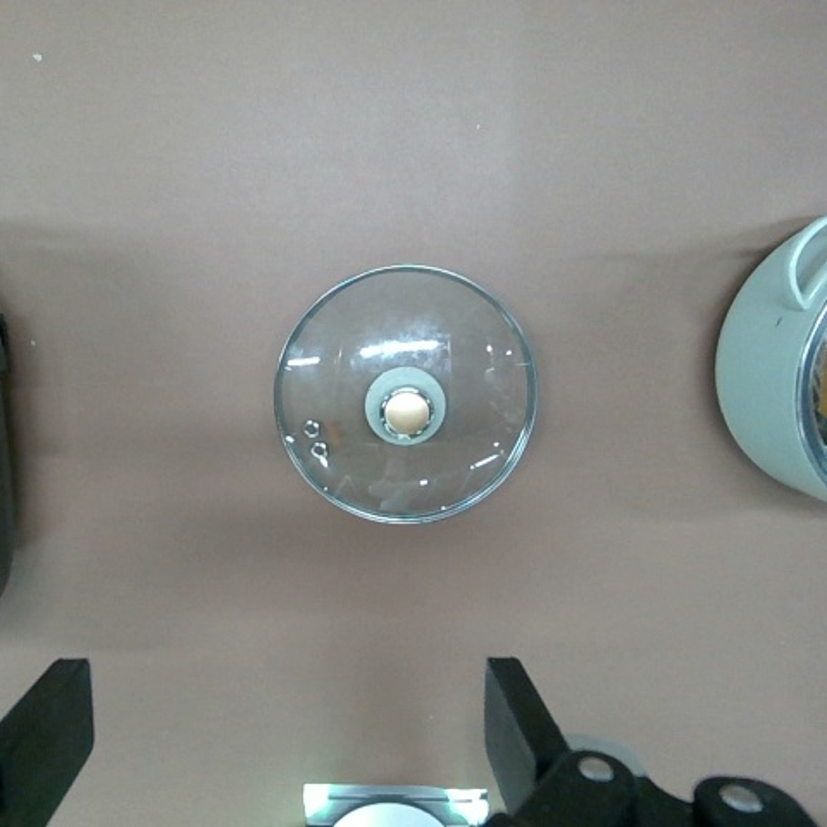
<question>Need depth of the lid at (405,397) from the camera. In millimeters, please.</question>
<answer>about 548 mm</answer>
<question>For a 390 mm opening, is the lid at (405,397) narrow enough?</question>
<answer>yes</answer>
